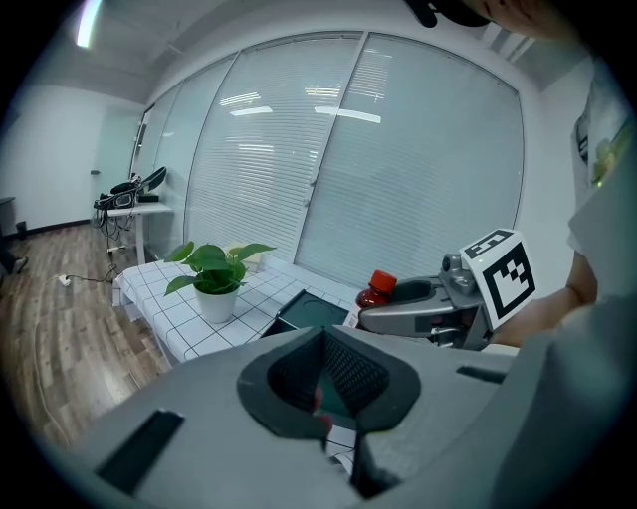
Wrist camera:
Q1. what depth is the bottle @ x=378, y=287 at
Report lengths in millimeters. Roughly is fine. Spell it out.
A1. One hundred sixty-seven millimetres.

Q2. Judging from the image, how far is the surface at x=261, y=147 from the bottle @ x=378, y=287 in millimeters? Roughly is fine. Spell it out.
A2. Nine hundred sixty-seven millimetres.

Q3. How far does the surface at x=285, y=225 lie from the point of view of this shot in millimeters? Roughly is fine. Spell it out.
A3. Seven hundred eighty-seven millimetres.

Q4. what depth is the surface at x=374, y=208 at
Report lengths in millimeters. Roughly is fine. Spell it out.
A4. Six hundred fifty-nine millimetres.

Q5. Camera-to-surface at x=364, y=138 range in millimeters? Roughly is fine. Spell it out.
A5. Six hundred one millimetres.

